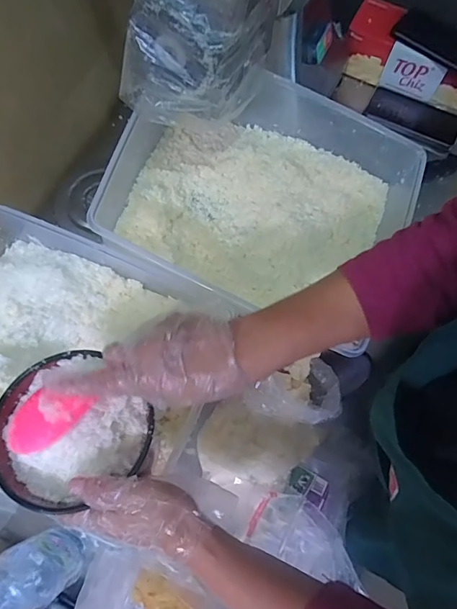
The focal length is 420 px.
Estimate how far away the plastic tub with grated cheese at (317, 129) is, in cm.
54.7
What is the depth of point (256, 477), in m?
0.473
